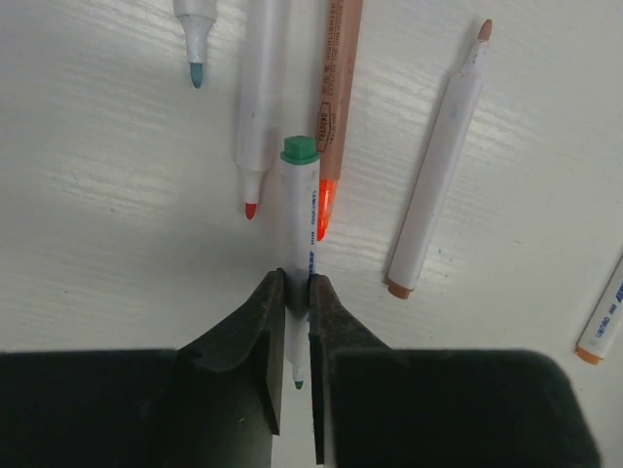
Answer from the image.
- the green end plug located at (299, 148) how wide
Answer in cm. Roughly is fine.
- 1 cm
- Along the viewing direction, how far away is the pen located at (347, 26)?
A) 13 cm
B) 4 cm
C) 2 cm
D) 7 cm
- A)
- Based on this photo, what's the distance between the pen located at (347, 26) and the green end plug located at (299, 148)?
A) 5 cm
B) 3 cm
- A)
- i need the depth for the green end plug located at (299, 148)
A) 7 cm
B) 12 cm
C) 5 cm
D) 3 cm
- B)
